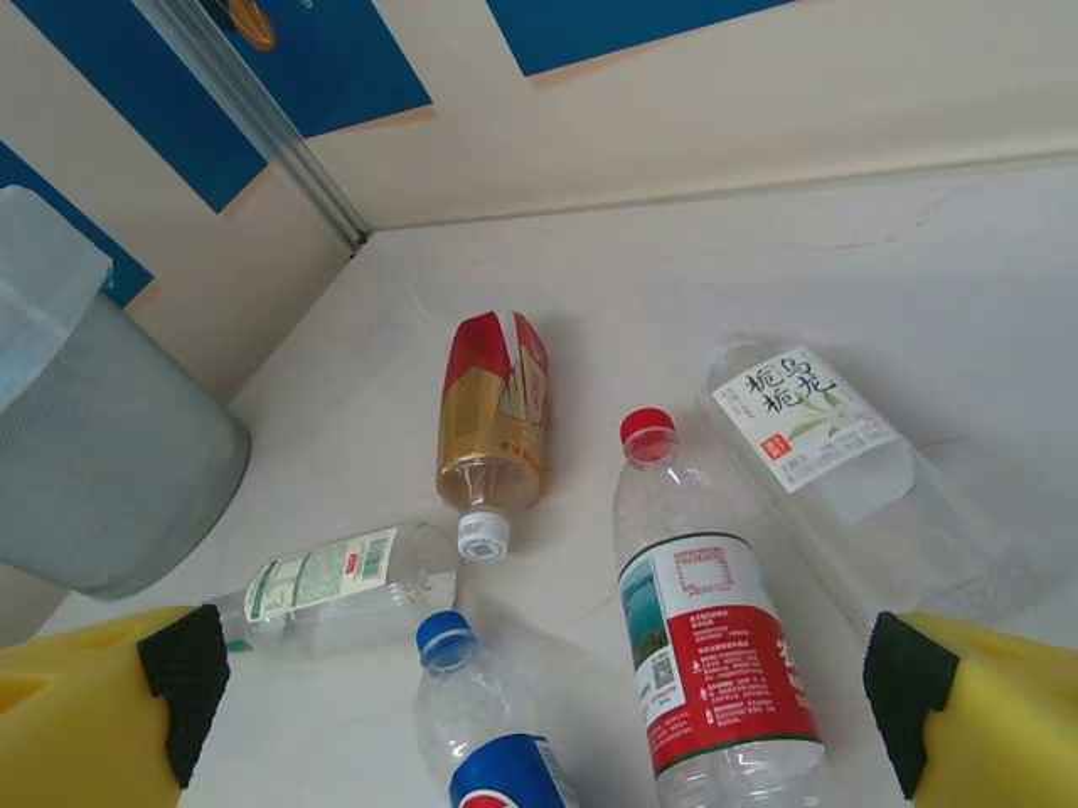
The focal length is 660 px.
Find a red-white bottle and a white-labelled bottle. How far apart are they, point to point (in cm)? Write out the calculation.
Red-white bottle: at (728, 716), depth ~ 24.4 cm
White-labelled bottle: at (330, 598), depth ~ 37.5 cm
Gap across the image ~ 18.8 cm
Depth gap = 37.5 - 24.4 = 13.1 cm
Total distance = sqrt(gap across the image**2 + depth gap**2) = sqrt(18.8**2 + 13.1**2) = 22.9 cm
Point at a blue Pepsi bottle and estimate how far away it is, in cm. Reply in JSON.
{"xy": [480, 748], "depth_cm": 28.0}
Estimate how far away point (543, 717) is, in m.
0.339
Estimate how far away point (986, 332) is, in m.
0.360
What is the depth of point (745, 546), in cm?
30.4
